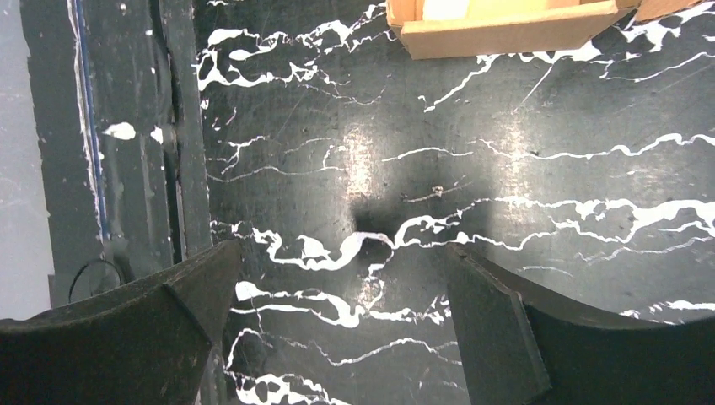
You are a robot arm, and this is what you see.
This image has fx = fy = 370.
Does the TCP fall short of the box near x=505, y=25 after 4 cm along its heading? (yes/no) Yes
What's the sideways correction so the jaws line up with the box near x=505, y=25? Right: 7.5 cm
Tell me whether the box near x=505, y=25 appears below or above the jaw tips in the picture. Above
